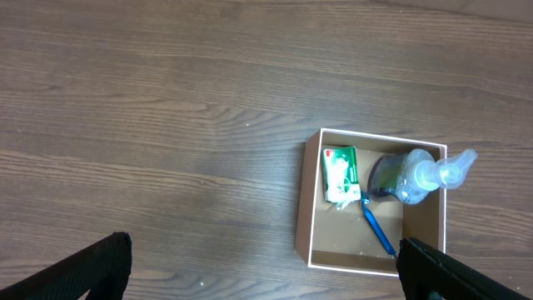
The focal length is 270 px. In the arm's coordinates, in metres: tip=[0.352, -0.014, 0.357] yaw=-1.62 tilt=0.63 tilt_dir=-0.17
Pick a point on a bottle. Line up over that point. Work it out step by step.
Bottle: pixel (408, 175)
Spot straight below the gripper: (248, 206)
Error right in the image ~ 0.213 m
Error up in the image ~ 0.047 m
Image right, in the arm's axes = (cos(yaw), sin(yaw)) = (cos(-1.62), sin(-1.62)) = (-0.049, -0.999)
Image up, in the arm's axes = (-sin(yaw), cos(yaw)) = (0.999, -0.049)
Move = error right * image right + error up * image up = 0.213 * (-0.049, -0.999) + 0.047 * (0.999, -0.049) = (0.037, -0.215) m
Goal = tip + move = (0.352, -0.014) + (0.037, -0.215) = (0.389, -0.229) m
Distance to move = sqrt(0.037**2 + (-0.215)**2) = 0.218 m
Lined up already (within 0.02 m)? 0.218 >= 0.02, so no
